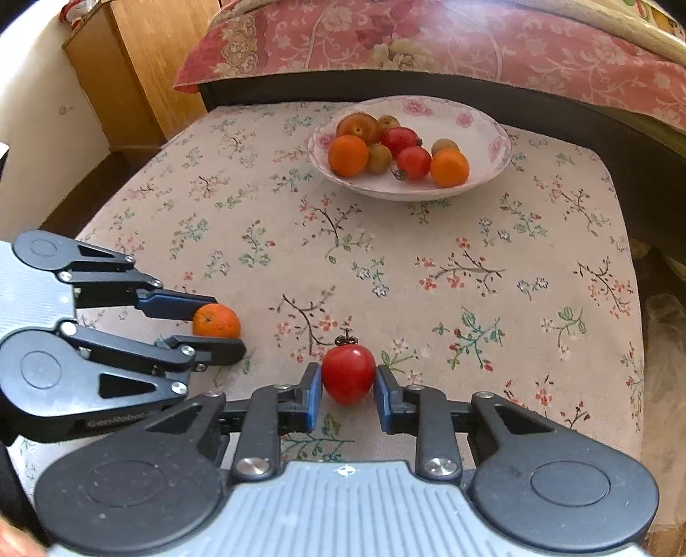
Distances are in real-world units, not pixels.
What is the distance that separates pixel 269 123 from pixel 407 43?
8.11 inches

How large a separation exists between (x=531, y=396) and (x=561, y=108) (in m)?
0.311

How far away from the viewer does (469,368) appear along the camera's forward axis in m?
0.167

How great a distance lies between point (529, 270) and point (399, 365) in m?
0.113

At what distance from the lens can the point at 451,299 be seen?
0.631 ft

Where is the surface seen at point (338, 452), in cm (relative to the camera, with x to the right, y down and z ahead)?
(-0.4, 8.1, 15.4)

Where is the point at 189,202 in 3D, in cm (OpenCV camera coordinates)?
(-16.4, -10.0, 29.7)

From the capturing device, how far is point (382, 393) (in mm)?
109

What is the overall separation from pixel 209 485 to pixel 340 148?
0.804 feet

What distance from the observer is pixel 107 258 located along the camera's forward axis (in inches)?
5.98

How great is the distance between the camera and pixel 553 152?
261mm

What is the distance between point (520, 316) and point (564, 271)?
56 millimetres

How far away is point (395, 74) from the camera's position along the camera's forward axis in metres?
0.313

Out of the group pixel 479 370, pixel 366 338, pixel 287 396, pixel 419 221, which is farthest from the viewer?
pixel 419 221

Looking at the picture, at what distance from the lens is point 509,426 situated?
74 millimetres

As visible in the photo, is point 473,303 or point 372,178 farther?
point 372,178

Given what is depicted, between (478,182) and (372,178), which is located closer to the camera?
(478,182)

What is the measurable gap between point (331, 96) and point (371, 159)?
20.6cm

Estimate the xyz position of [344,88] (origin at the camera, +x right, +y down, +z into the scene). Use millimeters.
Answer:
(-3, -274, 355)

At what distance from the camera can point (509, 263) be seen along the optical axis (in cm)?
19.9

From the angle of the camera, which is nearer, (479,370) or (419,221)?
(479,370)

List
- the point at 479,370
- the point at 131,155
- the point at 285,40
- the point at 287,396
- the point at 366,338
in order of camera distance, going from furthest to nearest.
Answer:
the point at 131,155 → the point at 285,40 → the point at 366,338 → the point at 479,370 → the point at 287,396

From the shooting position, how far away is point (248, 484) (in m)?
0.051
